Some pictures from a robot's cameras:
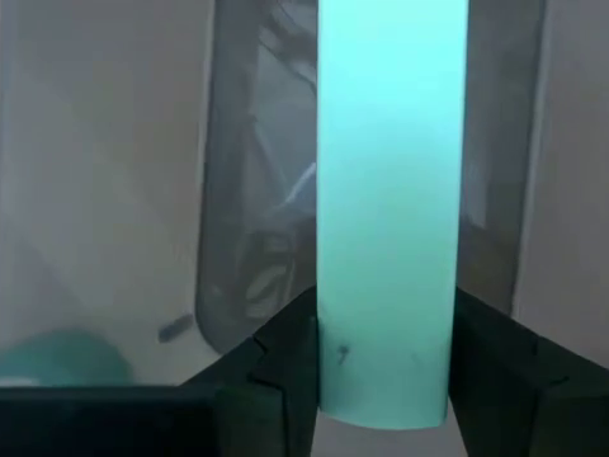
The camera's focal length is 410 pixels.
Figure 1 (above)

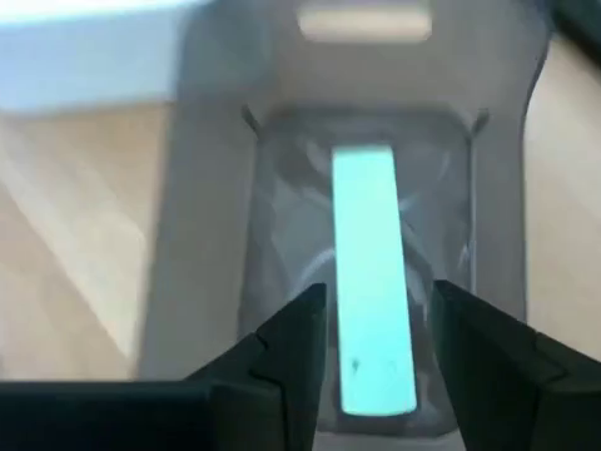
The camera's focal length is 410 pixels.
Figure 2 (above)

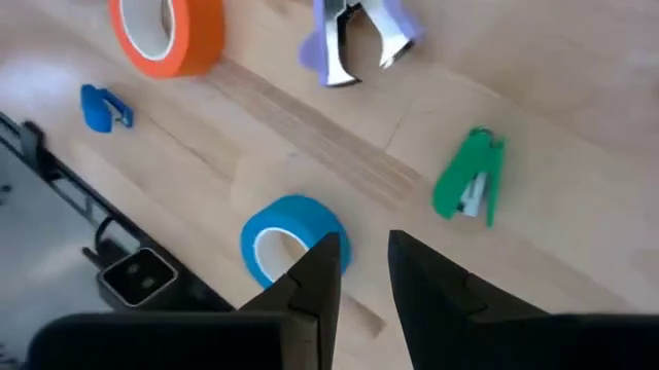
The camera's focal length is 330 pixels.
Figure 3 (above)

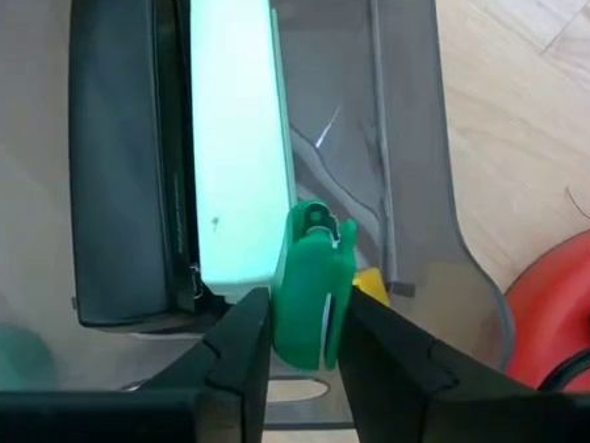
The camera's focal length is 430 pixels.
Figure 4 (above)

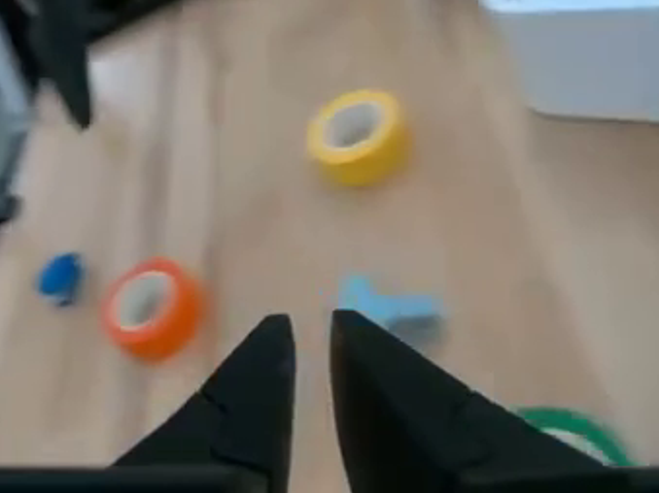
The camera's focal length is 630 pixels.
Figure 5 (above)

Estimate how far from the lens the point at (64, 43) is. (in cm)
The depth is 25.1 cm.

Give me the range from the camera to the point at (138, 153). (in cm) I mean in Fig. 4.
I'd say 12.7 cm.

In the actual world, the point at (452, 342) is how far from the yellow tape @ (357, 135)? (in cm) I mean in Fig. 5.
~15.4 cm

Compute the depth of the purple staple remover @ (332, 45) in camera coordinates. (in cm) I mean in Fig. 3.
Close to 13.9 cm.

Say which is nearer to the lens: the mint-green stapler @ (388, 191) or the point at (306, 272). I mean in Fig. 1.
Should be the mint-green stapler @ (388, 191).

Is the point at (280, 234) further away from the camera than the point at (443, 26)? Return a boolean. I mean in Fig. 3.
True

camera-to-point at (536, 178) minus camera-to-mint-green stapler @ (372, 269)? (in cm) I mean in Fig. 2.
Estimated 4.5 cm.

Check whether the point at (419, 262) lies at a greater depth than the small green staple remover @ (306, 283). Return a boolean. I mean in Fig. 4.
True

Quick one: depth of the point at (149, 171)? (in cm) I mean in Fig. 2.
It's roughly 24.4 cm from the lens.

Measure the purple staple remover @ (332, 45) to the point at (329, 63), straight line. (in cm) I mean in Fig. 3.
Straight line: 0.7 cm.

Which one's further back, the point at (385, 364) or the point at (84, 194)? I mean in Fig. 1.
Looks like the point at (84, 194).

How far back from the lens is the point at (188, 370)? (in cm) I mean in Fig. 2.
Somewhere near 16.4 cm.

